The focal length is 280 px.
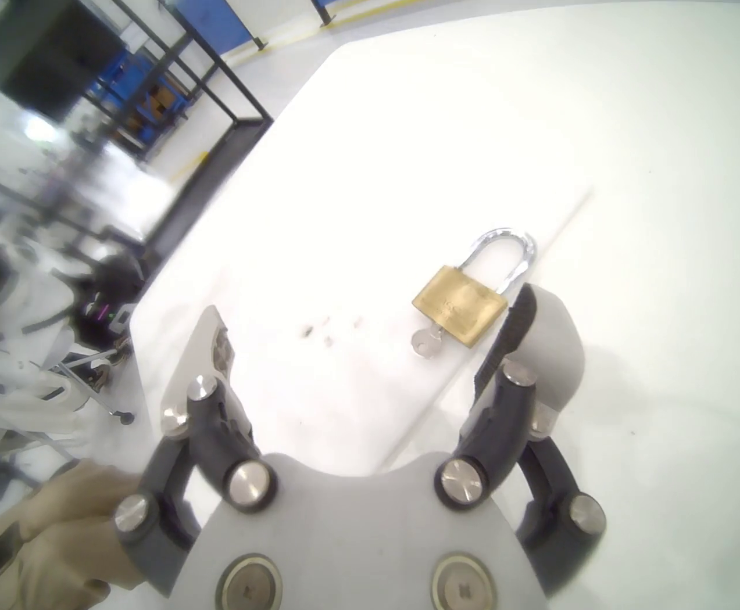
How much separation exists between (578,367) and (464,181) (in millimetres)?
186

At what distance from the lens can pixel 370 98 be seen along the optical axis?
0.329m

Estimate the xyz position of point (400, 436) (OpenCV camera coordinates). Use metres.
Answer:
(0.018, 0.078, 0.169)

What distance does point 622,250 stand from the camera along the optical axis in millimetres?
146

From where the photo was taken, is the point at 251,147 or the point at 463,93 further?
the point at 251,147

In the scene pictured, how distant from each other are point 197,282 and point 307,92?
34.9 cm

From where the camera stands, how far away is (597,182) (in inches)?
6.45

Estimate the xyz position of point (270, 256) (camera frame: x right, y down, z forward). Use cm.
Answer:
(-10.9, -5.4, 30.4)

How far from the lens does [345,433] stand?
0.187 m

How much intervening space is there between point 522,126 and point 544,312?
0.205 meters

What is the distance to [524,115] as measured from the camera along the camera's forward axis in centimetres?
20.7

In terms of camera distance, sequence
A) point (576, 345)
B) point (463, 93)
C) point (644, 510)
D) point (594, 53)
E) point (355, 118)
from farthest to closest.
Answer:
point (355, 118)
point (463, 93)
point (594, 53)
point (644, 510)
point (576, 345)

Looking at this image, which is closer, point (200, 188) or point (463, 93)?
point (463, 93)

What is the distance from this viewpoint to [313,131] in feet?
1.211

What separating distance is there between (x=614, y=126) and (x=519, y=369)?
210 mm

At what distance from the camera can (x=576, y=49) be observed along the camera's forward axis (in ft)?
0.668

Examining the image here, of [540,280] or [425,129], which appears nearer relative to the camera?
[540,280]

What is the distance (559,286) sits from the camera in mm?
156

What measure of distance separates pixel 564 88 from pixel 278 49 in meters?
3.777

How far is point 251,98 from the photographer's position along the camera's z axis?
92.9 centimetres

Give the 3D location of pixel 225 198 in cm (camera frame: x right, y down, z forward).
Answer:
(-23.1, -17.0, 42.9)

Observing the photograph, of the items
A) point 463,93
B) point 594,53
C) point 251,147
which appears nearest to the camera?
point 594,53

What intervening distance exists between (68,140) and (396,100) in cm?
311.3
